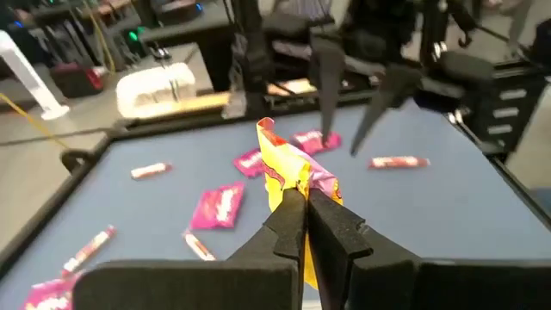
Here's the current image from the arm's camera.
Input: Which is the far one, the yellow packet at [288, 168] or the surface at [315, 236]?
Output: For the yellow packet at [288, 168] versus the surface at [315, 236], the deeper object is the yellow packet at [288, 168].
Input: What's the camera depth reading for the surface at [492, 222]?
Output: As far as I can tell, the surface at [492, 222] is 33.3cm from the camera.
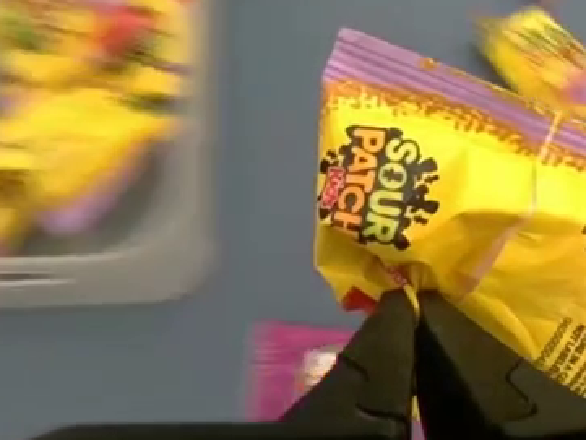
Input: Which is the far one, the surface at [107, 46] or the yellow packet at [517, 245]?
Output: For the surface at [107, 46] versus the yellow packet at [517, 245], the deeper object is the surface at [107, 46].
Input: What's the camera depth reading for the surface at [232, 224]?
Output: As far as I can tell, the surface at [232, 224] is 24.6cm from the camera.
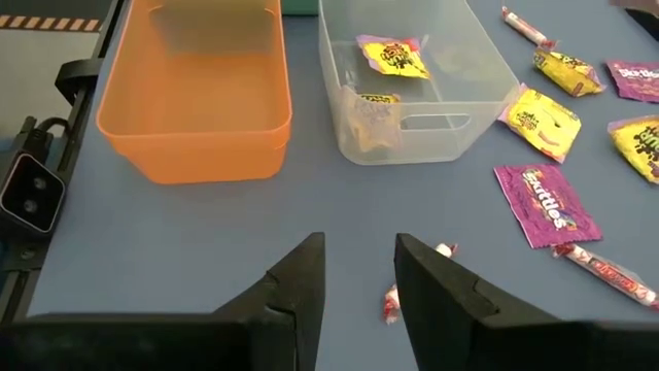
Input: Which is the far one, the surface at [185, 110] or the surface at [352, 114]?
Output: For the surface at [185, 110] versus the surface at [352, 114], the deeper object is the surface at [185, 110].
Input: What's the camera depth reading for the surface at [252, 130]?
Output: As far as I can tell, the surface at [252, 130] is 30.8cm from the camera.
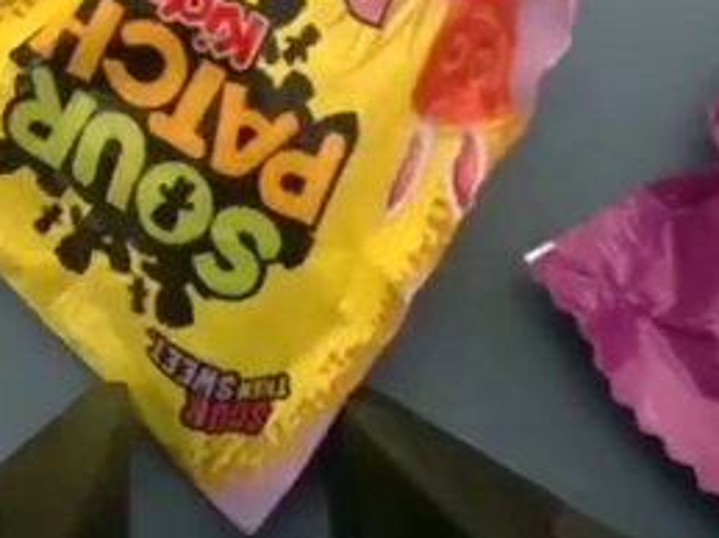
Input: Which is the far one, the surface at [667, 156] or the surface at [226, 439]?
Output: For the surface at [667, 156] versus the surface at [226, 439], the deeper object is the surface at [667, 156].
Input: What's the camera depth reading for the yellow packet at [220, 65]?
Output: As far as I can tell, the yellow packet at [220, 65] is 9.3cm from the camera.
